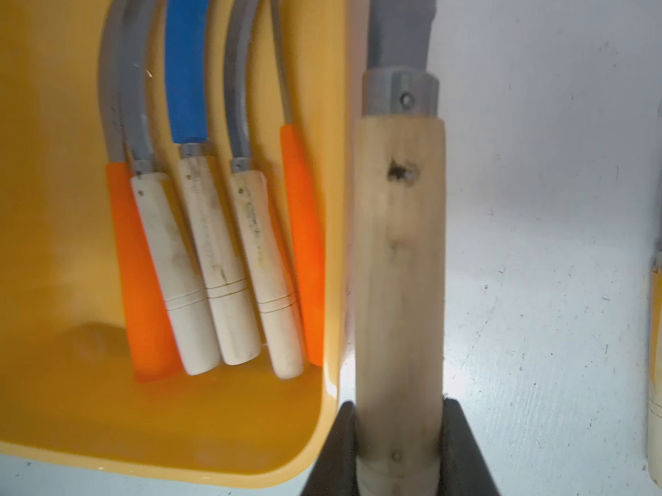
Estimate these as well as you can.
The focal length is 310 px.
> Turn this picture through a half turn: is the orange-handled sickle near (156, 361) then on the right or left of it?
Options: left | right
right
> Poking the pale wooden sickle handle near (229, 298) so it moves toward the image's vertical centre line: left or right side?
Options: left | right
left
